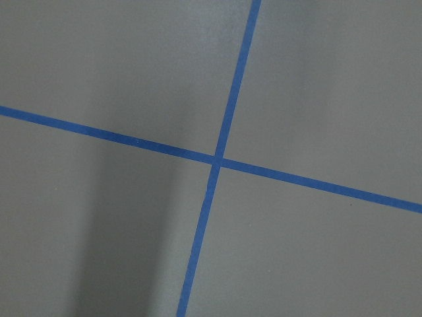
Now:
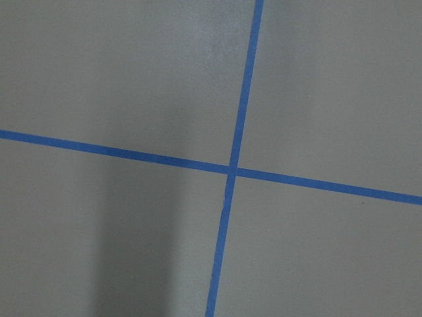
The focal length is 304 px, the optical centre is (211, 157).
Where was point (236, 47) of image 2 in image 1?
[231, 31]
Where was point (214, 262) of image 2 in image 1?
[191, 254]
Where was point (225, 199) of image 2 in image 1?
[207, 189]
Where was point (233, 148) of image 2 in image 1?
[220, 137]
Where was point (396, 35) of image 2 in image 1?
[403, 31]
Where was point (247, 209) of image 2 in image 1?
[230, 202]
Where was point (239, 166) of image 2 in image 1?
[224, 156]
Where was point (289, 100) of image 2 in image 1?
[283, 92]
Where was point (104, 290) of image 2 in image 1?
[76, 274]
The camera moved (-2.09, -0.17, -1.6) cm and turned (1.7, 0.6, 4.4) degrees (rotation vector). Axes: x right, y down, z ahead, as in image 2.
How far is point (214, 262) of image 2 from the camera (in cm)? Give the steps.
In image 1: (191, 254)
Lens distortion: small
Corrected for the turn = (191, 254) rotated by (-1.7, -0.6, -4.4) degrees = (196, 265)
Parallax in x = 196 - 214 = -18 px
Pixels from centre = 196 - 211 = -15 px
Depth = (focal length * move right - pixels from centre * move ahead) / parallax = (304 * (-2.09) - (-15) * (-1.6)) / (-18) = (-635.36 - 24) / (-18) = -659.36 / (-18) = 36.6 cm
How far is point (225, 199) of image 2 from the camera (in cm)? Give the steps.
In image 1: (207, 189)
Lens distortion: small
Corrected for the turn = (207, 189) rotated by (-1.7, -0.6, -4.4) degrees = (207, 198)
Parallax in x = 207 - 225 = -18 px
Pixels from centre = 207 - 211 = -4 px
Depth = (focal length * move right - pixels from centre * move ahead) / parallax = (304 * (-2.09) - (-4) * (-1.6)) / (-18) = (-635.36 - 6.4) / (-18) = -641.76 / (-18) = 35.7 cm
